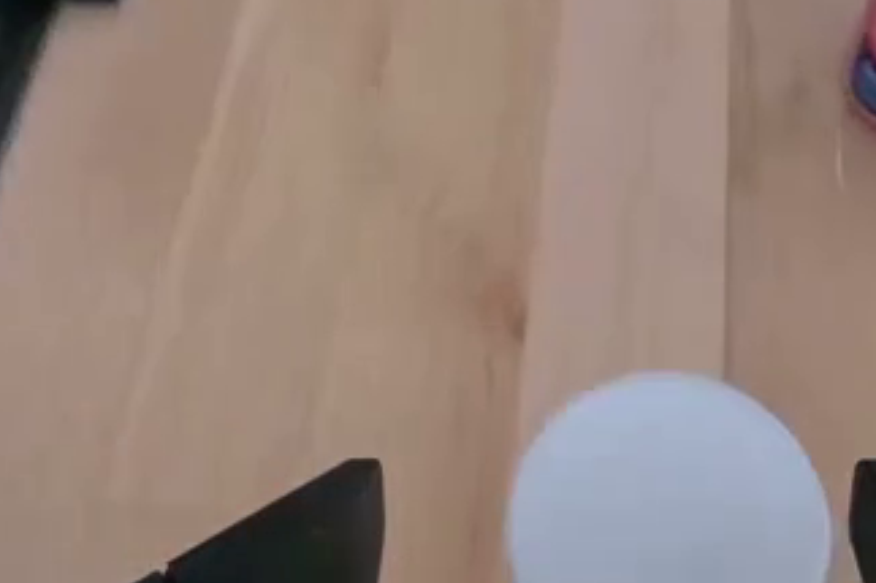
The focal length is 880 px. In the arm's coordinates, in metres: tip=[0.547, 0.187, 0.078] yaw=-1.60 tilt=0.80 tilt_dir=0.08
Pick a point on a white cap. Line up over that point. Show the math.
White cap: at (671, 535)
Going straight down, the gripper lands at: (629, 521)
Error right in the picture ≈ 0.005 m
Error up in the picture ≈ -0.002 m
Picture right, in the arm's axes = (cos(yaw), sin(yaw)) = (cos(-1.60), sin(-1.60)) = (-0.029, -1.000)
Picture up, in the arm's axes = (-sin(yaw), cos(yaw)) = (1.000, -0.029)
Move = error right × picture right + error up × picture up = 0.005 × (-0.029, -1.000) + (-0.002) × (1.000, -0.029) = (-0.002, -0.005) m
Target = tip + move = (0.547, 0.187) + (-0.002, -0.005) = (0.545, 0.182) m
Length of the move = √((-0.002)² + (-0.005)²) = 0.005 m
Lined up to begin with (within 0.02 m)? 0.005 < 0.02, so yes
